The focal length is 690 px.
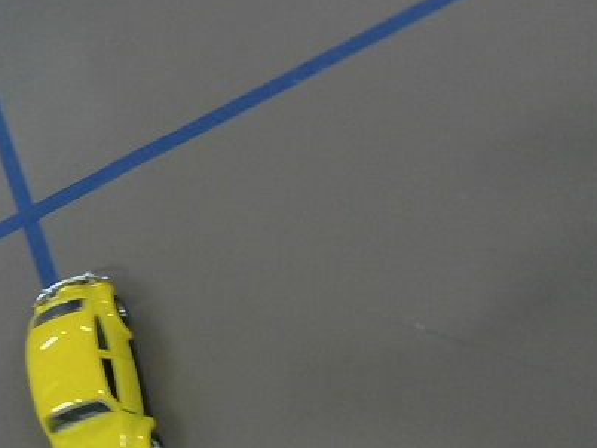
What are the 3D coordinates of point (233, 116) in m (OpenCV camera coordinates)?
(-0.033, -0.055, 0.346)

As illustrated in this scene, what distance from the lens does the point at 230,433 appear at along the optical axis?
287 millimetres

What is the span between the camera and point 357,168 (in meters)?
0.324

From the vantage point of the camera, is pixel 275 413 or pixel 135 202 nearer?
pixel 275 413

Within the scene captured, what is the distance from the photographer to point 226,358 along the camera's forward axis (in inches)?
11.77

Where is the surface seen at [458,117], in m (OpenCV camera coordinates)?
(0.075, -0.050, 0.328)

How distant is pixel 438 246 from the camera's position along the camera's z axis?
30.6cm

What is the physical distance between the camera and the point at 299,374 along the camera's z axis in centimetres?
29.3

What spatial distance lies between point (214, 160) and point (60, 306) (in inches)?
3.95

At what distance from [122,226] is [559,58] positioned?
224mm

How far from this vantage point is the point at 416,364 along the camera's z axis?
0.289m

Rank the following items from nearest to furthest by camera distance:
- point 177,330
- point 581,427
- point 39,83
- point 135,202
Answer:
point 581,427 < point 177,330 < point 135,202 < point 39,83

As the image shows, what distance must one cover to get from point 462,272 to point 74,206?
0.620ft

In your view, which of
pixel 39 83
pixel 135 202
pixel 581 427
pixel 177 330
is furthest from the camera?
pixel 39 83

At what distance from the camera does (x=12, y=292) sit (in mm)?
326

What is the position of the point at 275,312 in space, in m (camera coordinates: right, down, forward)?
(-0.010, 0.039, 0.304)

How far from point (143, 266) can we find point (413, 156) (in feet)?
0.449

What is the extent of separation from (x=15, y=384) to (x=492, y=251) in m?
0.222

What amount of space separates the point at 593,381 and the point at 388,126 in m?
0.142

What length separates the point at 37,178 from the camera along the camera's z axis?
0.349 m

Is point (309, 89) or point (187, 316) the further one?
point (309, 89)

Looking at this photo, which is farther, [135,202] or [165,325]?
[135,202]

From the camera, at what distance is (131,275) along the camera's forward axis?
31.9 centimetres
